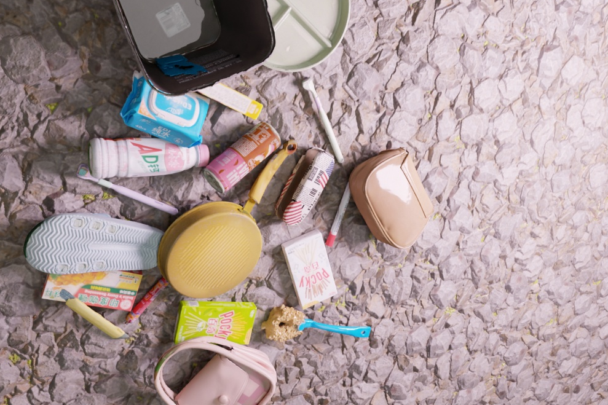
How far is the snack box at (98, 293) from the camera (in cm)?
101.1
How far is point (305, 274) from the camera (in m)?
1.169
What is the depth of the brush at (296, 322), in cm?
121.7
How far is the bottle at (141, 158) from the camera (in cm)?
96.8
